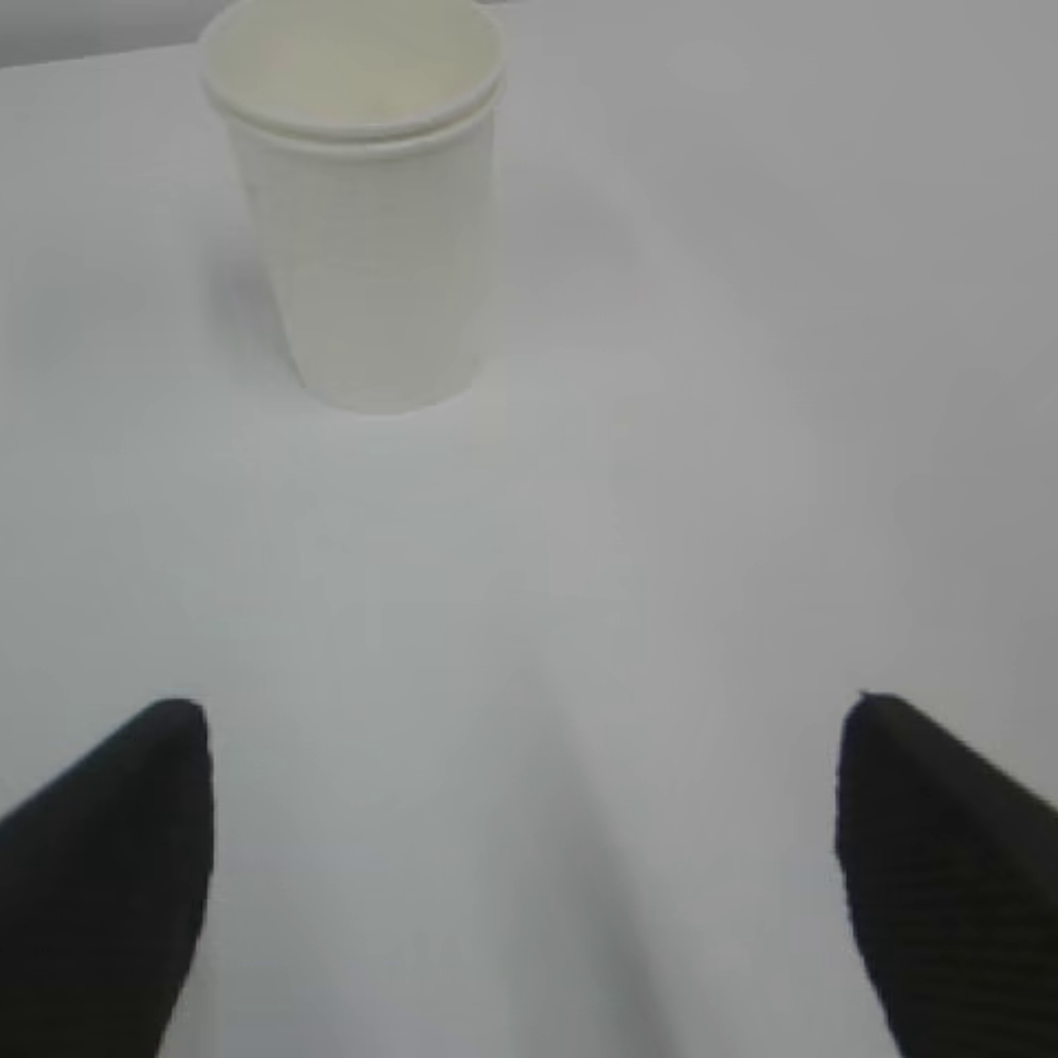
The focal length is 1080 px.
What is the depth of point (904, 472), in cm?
27.2
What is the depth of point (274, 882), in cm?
19.9
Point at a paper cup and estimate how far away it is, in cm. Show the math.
Pixel: (358, 104)
Edge pixels: (252, 206), (490, 206)
Apparent size = 490 - 252 = 238 px
Actual size: about 5.5 cm
Distance = focal length * actual size / apparent size = 1080 * 5.5 / 238 = 25.0 cm
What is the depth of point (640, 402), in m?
0.292
